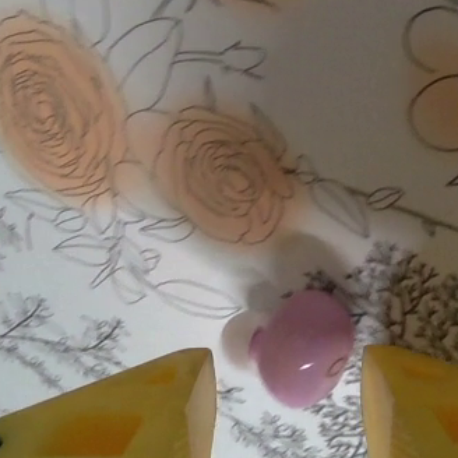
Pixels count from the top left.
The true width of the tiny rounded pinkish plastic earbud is 19 mm.
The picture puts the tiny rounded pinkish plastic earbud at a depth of 92 mm.
